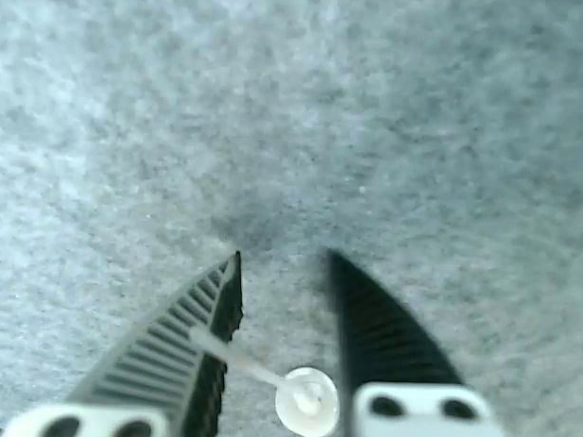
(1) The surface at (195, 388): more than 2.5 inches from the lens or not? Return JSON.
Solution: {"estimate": true}
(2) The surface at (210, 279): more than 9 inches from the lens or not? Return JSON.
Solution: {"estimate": false}
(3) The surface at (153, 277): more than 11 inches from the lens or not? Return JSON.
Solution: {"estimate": false}
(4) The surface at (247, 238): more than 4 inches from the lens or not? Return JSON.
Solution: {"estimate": true}
